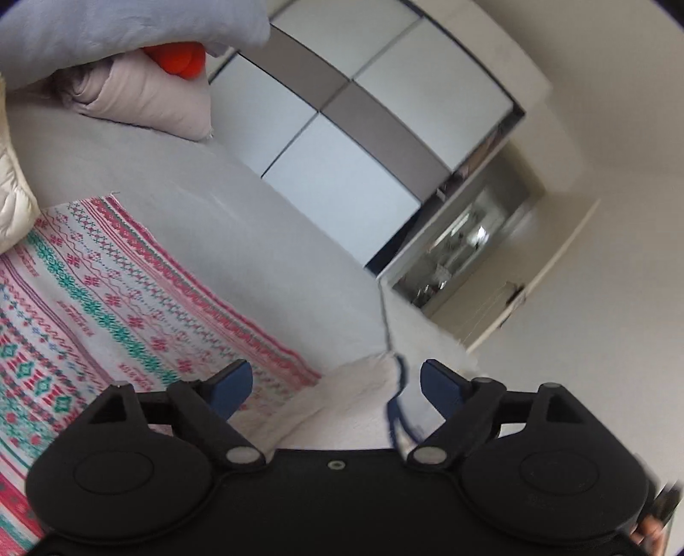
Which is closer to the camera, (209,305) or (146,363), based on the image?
(146,363)

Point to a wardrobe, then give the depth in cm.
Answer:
[342, 141], 172.2 cm

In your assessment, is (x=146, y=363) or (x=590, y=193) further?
(x=590, y=193)

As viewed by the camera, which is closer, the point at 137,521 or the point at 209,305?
the point at 137,521

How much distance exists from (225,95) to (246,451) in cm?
209.4

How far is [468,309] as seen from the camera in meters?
2.231

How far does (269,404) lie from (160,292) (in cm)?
15.1

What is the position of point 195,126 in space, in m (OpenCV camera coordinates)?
(-0.398, -0.463, 0.759)

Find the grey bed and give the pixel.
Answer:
(240, 231)

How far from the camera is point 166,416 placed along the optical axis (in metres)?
0.087

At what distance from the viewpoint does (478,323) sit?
2.028 m

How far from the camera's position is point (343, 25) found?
4.820ft

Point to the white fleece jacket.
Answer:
[355, 402]

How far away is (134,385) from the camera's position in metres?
0.180

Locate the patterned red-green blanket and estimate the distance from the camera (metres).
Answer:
(107,308), 0.205 metres

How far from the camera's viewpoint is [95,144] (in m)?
0.356

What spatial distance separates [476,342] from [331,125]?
64.88 inches

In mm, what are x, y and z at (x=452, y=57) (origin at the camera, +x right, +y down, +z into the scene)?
(749, -1470, 1520)

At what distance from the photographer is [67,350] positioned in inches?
5.80

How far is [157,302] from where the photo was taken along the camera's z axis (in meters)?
0.263

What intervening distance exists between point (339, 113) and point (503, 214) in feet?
8.322
